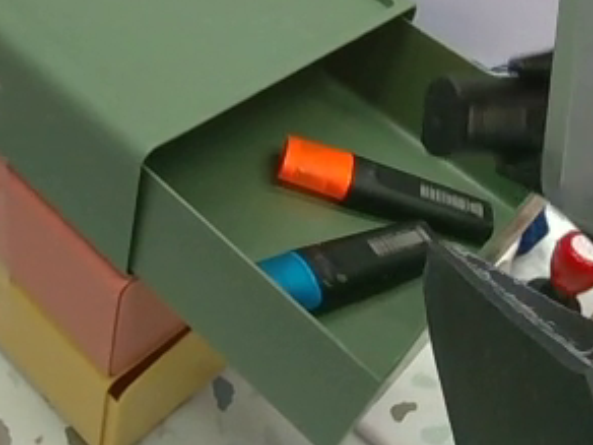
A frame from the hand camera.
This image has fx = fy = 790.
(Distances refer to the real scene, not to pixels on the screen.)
| pixel (76, 277) to pixel (57, 183) straight line | 4.8 centimetres. |
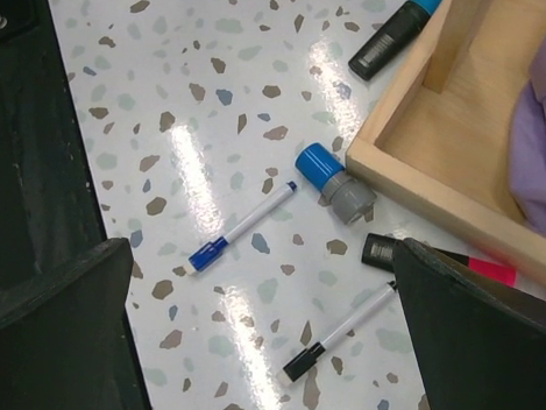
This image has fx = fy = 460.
| pixel (338, 223) to pixel (191, 373) straight line | 16.4 centimetres. |
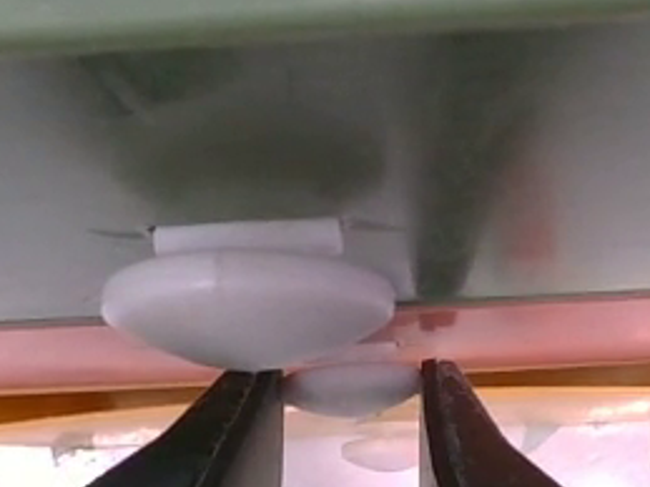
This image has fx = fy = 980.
| pixel (299, 284) to pixel (26, 415) straight line | 13.4 centimetres. |
